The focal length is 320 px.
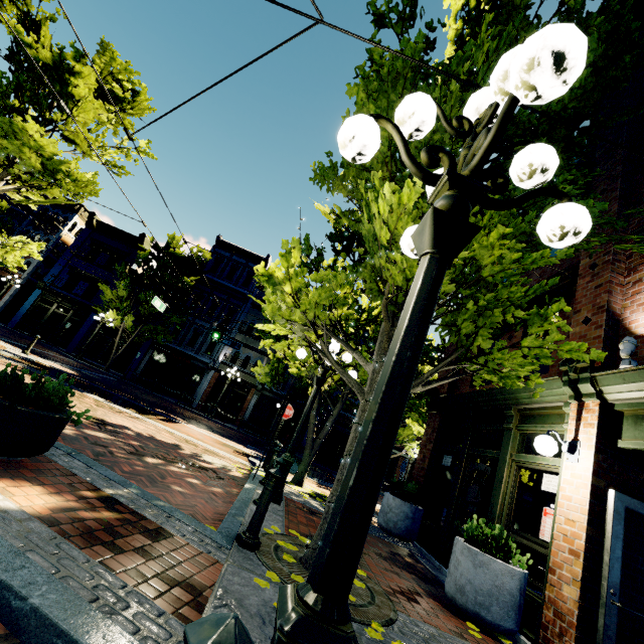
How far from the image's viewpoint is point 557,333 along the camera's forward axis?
11.6 ft

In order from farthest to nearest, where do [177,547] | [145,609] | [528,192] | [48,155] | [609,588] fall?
[48,155] > [609,588] > [177,547] > [145,609] > [528,192]

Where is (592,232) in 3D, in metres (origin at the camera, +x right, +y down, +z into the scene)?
(4.46, -1.47, 5.31)

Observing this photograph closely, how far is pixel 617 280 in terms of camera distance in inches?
214

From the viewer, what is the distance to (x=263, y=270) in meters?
4.75

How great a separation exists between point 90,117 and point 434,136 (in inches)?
426

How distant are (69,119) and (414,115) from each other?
38.1ft

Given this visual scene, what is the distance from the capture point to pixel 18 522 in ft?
7.92

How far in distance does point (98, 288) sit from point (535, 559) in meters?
32.5

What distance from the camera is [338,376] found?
38.1 ft

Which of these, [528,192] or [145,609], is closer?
[528,192]

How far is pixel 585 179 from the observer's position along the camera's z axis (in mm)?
5254

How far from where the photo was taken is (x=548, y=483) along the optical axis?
17.6 ft

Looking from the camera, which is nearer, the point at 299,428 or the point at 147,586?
the point at 147,586

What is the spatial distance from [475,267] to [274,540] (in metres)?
4.56

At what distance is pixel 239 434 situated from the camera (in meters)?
20.5

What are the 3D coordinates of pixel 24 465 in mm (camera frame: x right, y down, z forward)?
(-3162, 1525, 3424)

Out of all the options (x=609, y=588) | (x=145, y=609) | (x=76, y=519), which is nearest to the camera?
(x=145, y=609)

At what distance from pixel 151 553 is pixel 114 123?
13.6 meters

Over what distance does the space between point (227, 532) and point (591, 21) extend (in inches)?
291

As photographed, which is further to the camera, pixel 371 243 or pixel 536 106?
pixel 536 106

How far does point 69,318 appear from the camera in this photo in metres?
26.2

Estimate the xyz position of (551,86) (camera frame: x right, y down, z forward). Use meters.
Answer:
(0.85, -0.87, 1.19)
